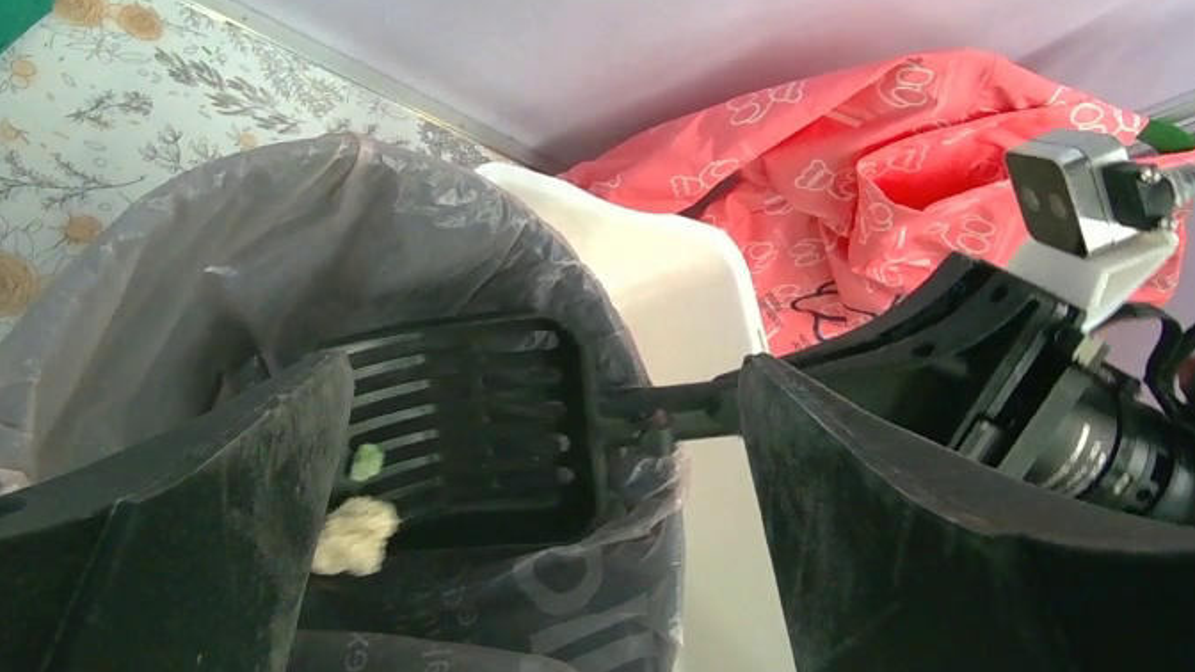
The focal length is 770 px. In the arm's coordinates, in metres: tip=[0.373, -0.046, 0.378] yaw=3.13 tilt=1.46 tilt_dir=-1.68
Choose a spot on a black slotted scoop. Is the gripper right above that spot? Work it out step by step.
Black slotted scoop: at (488, 420)
Going straight down, the gripper lands at: (60, 584)
Gap right in the image ≈ 0.094 m
Gap up in the image ≈ 0.050 m
Image right, in the arm's axes = (cos(yaw), sin(yaw)) = (cos(3.13), sin(3.13)) = (-1.000, 0.012)
Image up, in the arm's axes = (-sin(yaw), cos(yaw)) = (-0.012, -1.000)
Move = gap right · image right + gap up · image up = 0.094 · (-1.000, 0.012) + 0.050 · (-0.012, -1.000) = (-0.095, -0.049) m
Goal = tip + move = (0.373, -0.046) + (-0.095, -0.049) = (0.278, -0.095) m
Length of the move = √((-0.095)² + (-0.049)²) = 0.107 m
Lined up (within 0.02 m)? 0.107 ≥ 0.02, so no
